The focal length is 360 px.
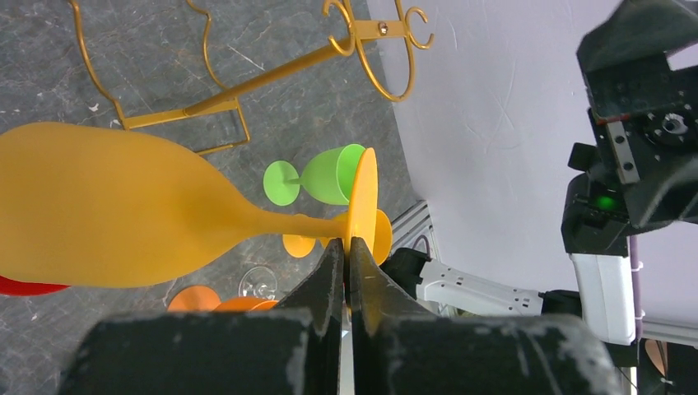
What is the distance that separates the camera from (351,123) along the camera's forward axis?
73.9 centimetres

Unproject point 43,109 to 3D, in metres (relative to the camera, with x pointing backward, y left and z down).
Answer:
(-0.366, 0.324, -0.092)

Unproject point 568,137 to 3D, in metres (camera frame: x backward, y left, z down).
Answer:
(-0.693, -0.420, -0.121)

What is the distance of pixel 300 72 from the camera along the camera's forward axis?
636 mm

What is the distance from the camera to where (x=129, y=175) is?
0.148 meters

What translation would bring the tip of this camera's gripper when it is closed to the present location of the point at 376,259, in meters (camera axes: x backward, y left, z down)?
(-0.380, -0.034, 0.072)

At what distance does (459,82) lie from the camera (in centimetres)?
78.2

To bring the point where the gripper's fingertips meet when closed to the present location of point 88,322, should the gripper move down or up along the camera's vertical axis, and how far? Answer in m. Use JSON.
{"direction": "down", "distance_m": 0.118}

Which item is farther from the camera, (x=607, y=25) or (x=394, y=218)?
(x=394, y=218)

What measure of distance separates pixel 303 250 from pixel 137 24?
40.1 cm

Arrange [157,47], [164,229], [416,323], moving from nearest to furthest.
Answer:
[416,323], [164,229], [157,47]

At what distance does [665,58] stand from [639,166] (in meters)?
0.074

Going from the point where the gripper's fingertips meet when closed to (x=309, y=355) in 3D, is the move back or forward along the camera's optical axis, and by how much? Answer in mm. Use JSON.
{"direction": "back", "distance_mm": 113}

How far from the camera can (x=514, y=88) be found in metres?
0.721

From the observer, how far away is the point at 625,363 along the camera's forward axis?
460 millimetres

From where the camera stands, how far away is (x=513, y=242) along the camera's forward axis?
2.759ft

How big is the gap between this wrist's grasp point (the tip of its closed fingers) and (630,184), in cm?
20.0

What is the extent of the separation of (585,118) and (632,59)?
1.614 ft

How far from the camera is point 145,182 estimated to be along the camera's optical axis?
0.148m

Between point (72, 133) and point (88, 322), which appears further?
point (88, 322)

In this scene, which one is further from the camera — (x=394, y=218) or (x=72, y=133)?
(x=394, y=218)

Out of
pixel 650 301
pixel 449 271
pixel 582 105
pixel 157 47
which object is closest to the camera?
pixel 157 47

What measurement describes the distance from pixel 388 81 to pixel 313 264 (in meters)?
0.476

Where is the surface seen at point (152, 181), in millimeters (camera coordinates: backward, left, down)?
(-150, 86, -7)

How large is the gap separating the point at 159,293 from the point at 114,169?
354 millimetres

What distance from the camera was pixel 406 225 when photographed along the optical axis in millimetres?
872

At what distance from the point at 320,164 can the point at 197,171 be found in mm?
324
